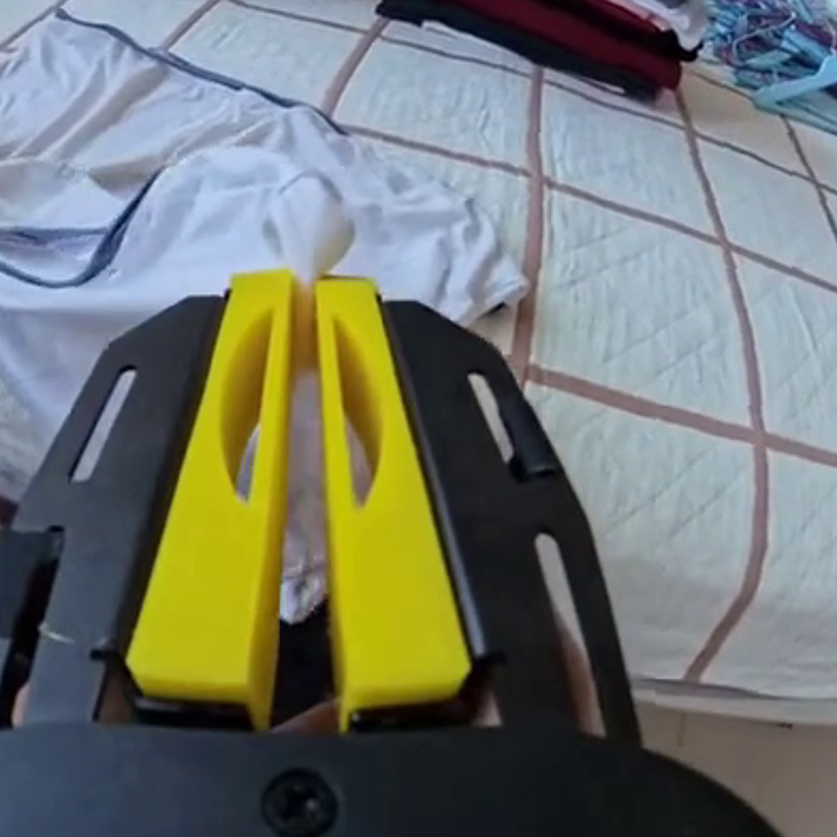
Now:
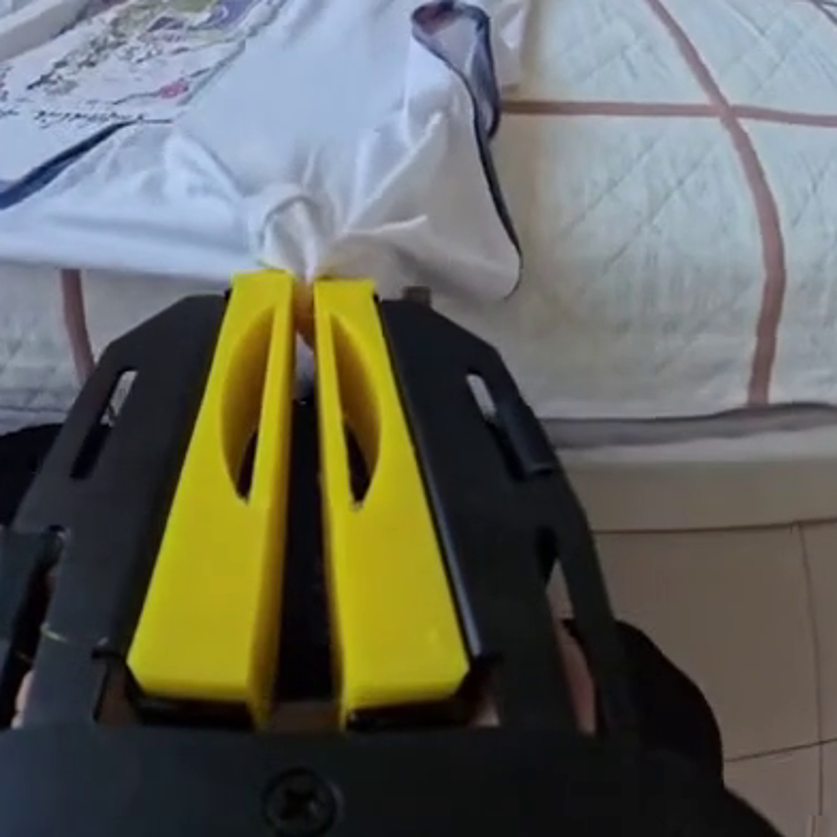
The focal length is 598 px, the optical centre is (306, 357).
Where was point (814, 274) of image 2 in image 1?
[773, 602]
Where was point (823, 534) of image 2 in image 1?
[707, 719]
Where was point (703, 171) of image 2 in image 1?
[724, 500]
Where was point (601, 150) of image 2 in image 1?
[651, 460]
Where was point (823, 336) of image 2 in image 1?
[758, 645]
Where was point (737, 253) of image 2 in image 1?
[723, 579]
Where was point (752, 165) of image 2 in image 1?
[763, 497]
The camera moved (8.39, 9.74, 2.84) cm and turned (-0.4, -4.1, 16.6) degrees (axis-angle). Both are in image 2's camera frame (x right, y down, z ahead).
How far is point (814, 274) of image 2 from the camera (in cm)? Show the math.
Match in image 1: (773, 602)
Lens distortion: too large to triangulate
Depth by eye ≈ 22.9 cm
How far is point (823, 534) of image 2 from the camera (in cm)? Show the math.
Match in image 1: (707, 719)
Lens distortion: too large to triangulate
Depth by eye ≈ 60.6 cm
